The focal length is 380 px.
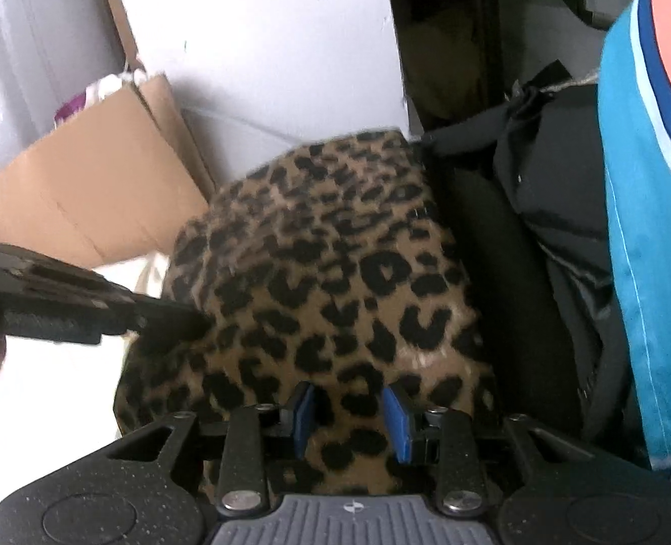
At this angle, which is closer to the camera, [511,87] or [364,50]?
[364,50]

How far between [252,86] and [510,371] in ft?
1.014

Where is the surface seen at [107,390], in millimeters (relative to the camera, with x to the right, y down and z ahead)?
(-203, 99, 277)

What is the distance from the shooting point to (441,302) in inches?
7.31

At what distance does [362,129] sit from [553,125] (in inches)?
6.67

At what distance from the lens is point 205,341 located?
19.2cm

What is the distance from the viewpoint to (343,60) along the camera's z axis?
0.953 feet

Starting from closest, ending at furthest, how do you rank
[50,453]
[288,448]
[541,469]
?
[541,469] → [288,448] → [50,453]

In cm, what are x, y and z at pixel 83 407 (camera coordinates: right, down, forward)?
(-23.2, 11.5, 27.0)

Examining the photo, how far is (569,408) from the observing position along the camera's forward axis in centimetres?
15.6

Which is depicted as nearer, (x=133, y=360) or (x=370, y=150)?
(x=133, y=360)

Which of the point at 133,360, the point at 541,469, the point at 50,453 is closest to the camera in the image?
the point at 541,469

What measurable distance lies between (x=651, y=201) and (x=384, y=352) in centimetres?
13.3

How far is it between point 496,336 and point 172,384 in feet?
0.579

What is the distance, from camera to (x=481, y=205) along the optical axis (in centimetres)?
27.1

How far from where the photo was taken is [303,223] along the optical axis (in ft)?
0.793

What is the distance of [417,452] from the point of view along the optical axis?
83 millimetres

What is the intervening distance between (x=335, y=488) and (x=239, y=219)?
19.7 centimetres

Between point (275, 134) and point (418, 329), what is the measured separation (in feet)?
0.812

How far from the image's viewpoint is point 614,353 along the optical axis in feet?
0.425

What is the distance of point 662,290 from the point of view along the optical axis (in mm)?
91

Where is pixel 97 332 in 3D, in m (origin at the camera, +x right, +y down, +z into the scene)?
(-0.114, 0.026, 0.153)
